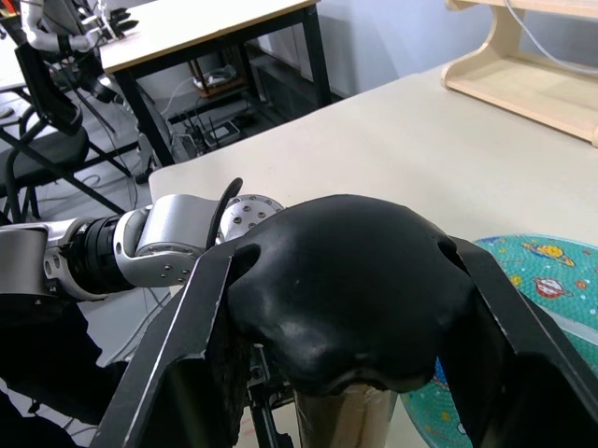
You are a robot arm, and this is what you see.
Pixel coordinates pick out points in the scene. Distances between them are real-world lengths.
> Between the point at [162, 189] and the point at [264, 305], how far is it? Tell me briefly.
Close to 59.4 cm.
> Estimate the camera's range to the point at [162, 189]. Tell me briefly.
The point at [162, 189] sits about 60.8 cm away.
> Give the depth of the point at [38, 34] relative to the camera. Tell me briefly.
Around 133.8 cm.
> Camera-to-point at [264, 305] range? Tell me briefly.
6.1 cm or so.
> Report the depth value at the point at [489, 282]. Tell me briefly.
Maybe 6.7 cm.
